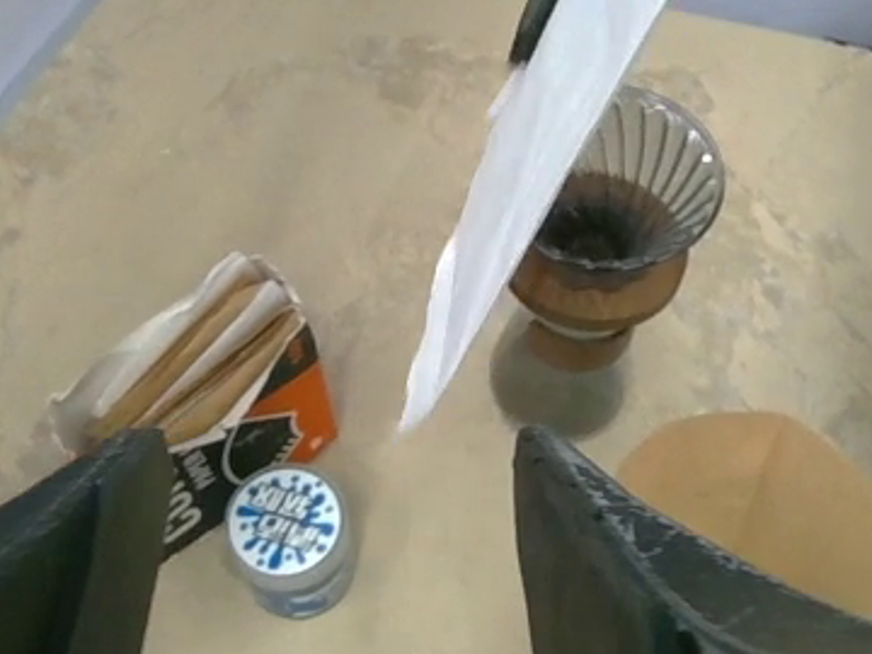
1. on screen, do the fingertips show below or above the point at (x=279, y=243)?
In the shot, the fingertips are below the point at (x=279, y=243).
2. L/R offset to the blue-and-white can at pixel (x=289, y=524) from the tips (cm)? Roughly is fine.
Roughly 4 cm to the left for the blue-and-white can at pixel (x=289, y=524).
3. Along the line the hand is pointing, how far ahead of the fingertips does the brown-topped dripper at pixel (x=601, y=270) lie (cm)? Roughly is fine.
Close to 21 cm.
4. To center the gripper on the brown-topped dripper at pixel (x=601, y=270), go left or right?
Confirmed: right.
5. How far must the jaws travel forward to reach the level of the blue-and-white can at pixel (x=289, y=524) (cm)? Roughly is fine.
16 cm.
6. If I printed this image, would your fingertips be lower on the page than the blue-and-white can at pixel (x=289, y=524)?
No.
